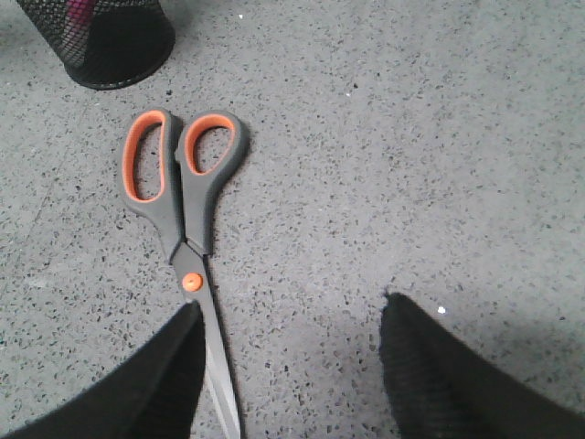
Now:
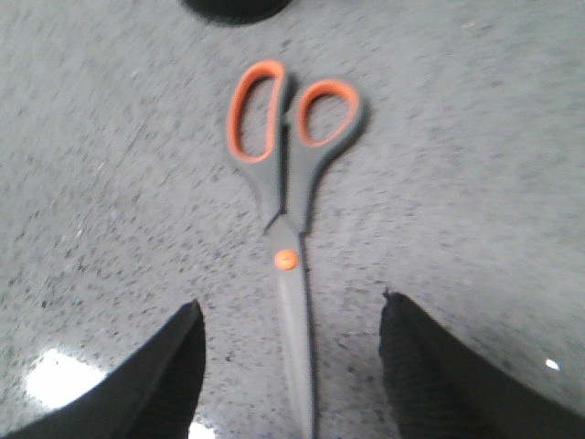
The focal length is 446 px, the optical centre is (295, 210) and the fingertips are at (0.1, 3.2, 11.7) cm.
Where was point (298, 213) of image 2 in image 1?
[198, 238]
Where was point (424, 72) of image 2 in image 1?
[293, 91]
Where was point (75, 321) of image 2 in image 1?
[3, 395]
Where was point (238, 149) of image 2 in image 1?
[136, 195]
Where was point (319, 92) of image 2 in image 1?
[203, 127]
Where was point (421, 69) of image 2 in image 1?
[290, 89]
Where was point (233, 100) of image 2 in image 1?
[125, 151]
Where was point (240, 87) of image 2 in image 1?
[131, 138]
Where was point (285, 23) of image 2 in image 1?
[166, 76]
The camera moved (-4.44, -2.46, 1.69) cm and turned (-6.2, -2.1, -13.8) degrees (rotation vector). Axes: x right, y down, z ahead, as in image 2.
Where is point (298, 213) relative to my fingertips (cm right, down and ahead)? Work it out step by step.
Same point in image 1: (198, 238)
Lens distortion: small
Corrected for the turn = (198, 238) rotated by (6.2, 2.1, 13.8) degrees = (217, 168)
Disparity in x = 217 - 298 = -81 px
Pixels from centre = 217 - 295 = -78 px
Depth = (focal length * move right - pixels from centre * move ahead) / disparity = (446 * (-4.44) - (-78) * 1.69) / (-81) = (-1980.24 - (-131.82)) / (-81) = -1848.42 / (-81) = 22.8 cm
Right of the camera = (x - centre x) * depth / focal length = (298 - 295) * 22.8 / 446 = 0.2 cm
Down from the camera = (y - centre y) * depth / focal length = (213 - 210) * 22.8 / 446 = 0.2 cm
From the fingertips = (right, down, depth) - fingertips = (0.2, 0.2, 22.8) - (0.1, 3.2, 11.7) = (0.1, -3.0, 11.1) cm
Between the fingers? no
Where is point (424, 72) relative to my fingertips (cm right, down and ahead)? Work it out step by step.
Same point in image 1: (293, 91)
Lens distortion: small
Corrected for the turn = (293, 91) rotated by (6.2, 2.1, 13.8) degrees = (345, 43)
Disparity in x = 345 - 424 = -79 px
Pixels from centre = 345 - 295 = 50 px
Depth = (focal length * move right - pixels from centre * move ahead) / disparity = (446 * (-4.44) - 50 * 1.69) / (-79) = (-1980.24 - 84.5) / (-79) = -2064.74 / (-79) = 26.1 cm
Right of the camera = (x - centre x) * depth / focal length = (424 - 295) * 26.1 / 446 = 7.5 cm
Down from the camera = (y - centre y) * depth / focal length = (72 - 210) * 26.1 / 446 = -8.1 cm
From the fingertips = (right, down, depth) - fingertips = (7.5, -8.1, 26.1) - (0.1, 3.2, 11.7) = (7.4, -11.3, 14.4) cm
Between the fingers? no
